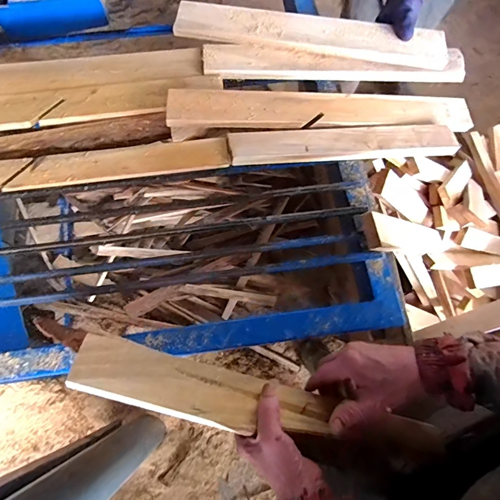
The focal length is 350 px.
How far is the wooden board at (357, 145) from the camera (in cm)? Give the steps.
Edge pixels: (229, 149), (457, 139)
Actual size ≈ 37.8 cm
Size in pixels = sqrt((457 - 229)^2 + (149 - 139)^2) = 228 px
Depth = focal length * actual size / size in pixels = 350 * 37.8 / 228 = 58.0 cm
